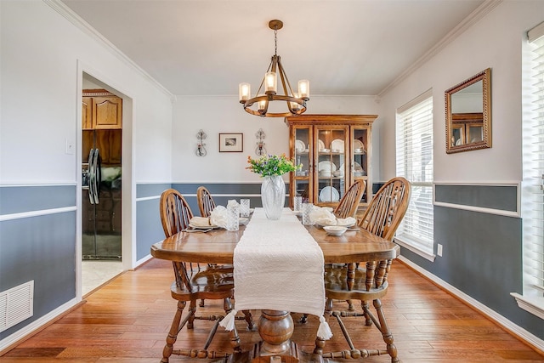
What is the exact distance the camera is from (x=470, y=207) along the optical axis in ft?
7.36

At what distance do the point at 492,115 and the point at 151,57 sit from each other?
3.10 m

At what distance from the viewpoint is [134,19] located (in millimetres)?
2225

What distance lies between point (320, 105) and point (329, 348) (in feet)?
10.9

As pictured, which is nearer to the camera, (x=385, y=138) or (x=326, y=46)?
(x=326, y=46)

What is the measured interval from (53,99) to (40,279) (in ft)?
4.16

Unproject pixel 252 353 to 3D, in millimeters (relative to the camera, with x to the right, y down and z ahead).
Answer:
(-102, 874, 1419)

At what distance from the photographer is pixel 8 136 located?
170cm

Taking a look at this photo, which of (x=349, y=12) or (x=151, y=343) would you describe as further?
(x=349, y=12)

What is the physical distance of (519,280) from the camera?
1792 millimetres

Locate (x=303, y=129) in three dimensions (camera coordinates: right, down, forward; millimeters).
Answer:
(420, -702, 3777)

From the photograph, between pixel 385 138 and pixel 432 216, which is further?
pixel 385 138

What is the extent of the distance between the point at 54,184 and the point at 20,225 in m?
0.36

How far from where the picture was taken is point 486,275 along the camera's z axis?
207cm

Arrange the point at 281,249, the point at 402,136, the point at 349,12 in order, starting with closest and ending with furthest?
1. the point at 281,249
2. the point at 349,12
3. the point at 402,136

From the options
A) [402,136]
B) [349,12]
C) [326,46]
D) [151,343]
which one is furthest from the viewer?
[402,136]

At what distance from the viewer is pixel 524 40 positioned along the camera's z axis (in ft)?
5.83

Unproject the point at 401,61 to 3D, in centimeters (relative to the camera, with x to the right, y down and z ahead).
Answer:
(140, -130, 302)

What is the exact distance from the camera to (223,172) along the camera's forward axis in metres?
4.20

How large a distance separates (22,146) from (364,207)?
140 inches

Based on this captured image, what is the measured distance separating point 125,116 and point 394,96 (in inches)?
132

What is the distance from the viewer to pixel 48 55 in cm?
198

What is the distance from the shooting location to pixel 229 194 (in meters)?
4.18
